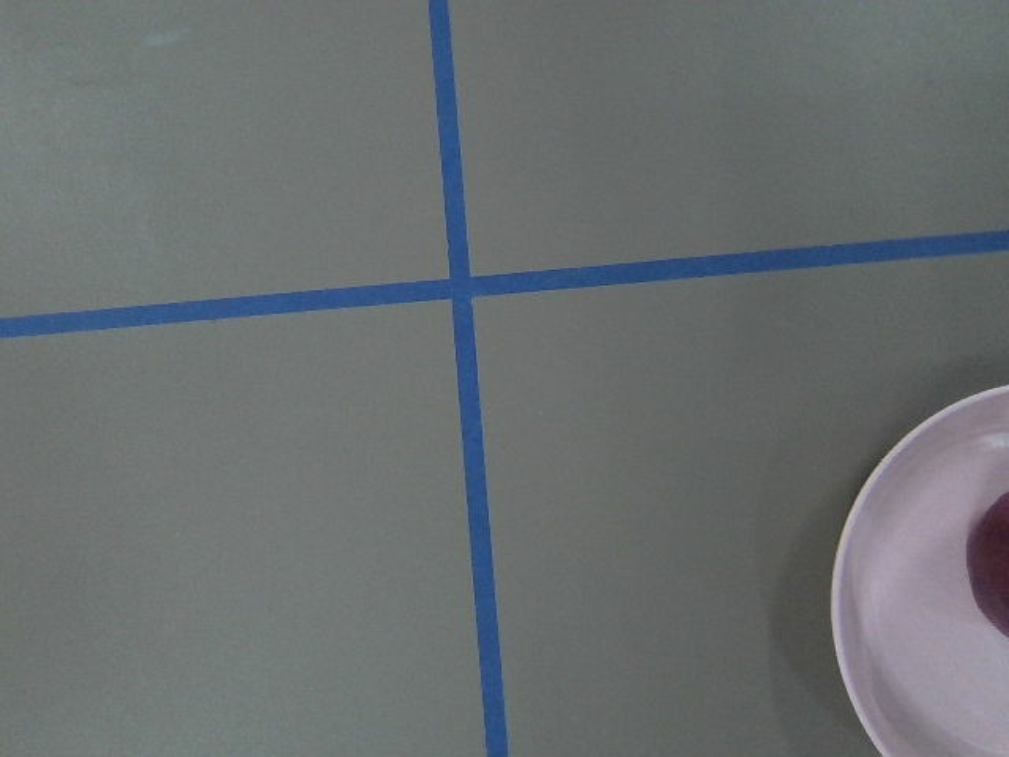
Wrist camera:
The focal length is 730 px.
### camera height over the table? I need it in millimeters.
It's 352 millimetres up.

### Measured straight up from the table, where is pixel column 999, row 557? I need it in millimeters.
It's 46 millimetres up.

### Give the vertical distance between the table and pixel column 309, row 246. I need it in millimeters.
It's 0 millimetres up.

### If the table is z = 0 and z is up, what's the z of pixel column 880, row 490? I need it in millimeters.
Its height is 22 millimetres.

